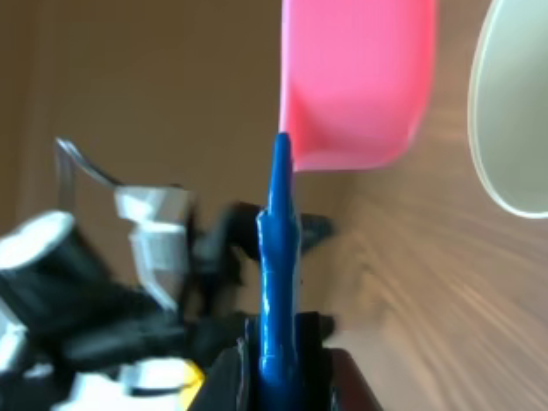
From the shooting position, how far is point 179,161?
1.056 m

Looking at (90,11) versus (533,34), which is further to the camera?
(90,11)

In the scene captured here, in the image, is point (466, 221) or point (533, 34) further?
point (466, 221)

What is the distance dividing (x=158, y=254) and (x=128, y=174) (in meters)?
0.727

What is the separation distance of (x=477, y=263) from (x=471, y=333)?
0.216 ft

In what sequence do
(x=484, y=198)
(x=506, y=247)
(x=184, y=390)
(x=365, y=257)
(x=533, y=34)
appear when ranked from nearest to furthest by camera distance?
(x=533, y=34) < (x=184, y=390) < (x=506, y=247) < (x=484, y=198) < (x=365, y=257)

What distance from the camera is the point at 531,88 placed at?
0.356 meters

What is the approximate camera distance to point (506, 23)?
34.7 cm

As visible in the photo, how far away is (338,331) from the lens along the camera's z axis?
1.014 m

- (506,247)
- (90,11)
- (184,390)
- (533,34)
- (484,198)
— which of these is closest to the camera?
(533,34)

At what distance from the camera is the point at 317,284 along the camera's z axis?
1.155 m

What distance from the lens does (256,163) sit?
1.067m

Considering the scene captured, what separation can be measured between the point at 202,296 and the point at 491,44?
0.255 metres

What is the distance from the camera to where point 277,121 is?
1.051 meters

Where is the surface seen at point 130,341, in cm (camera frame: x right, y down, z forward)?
(-9.9, 9.4, 40.3)

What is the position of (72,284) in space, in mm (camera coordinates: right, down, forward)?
(-137, 53, 394)

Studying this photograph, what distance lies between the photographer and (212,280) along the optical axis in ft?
1.316

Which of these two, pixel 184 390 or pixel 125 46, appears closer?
pixel 184 390

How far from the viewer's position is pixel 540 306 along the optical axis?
43.7 centimetres

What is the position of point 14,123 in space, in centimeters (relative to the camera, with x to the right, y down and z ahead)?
(-46.5, -14.9, 102.3)

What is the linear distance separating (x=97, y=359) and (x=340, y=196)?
29.05 inches

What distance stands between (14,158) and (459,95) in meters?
0.795

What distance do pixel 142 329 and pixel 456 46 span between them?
1.574 feet
